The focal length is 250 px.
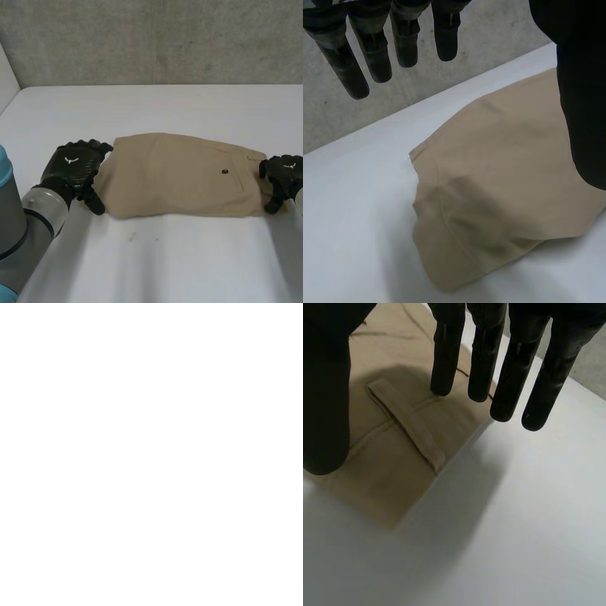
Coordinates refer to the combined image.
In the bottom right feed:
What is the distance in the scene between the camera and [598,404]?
56.6 cm

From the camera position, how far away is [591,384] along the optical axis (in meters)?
0.61

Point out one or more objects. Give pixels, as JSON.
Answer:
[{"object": "shorts", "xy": [390, 461]}]

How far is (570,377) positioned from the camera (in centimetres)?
61.6

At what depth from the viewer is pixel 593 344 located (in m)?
0.57

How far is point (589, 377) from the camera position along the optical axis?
602mm
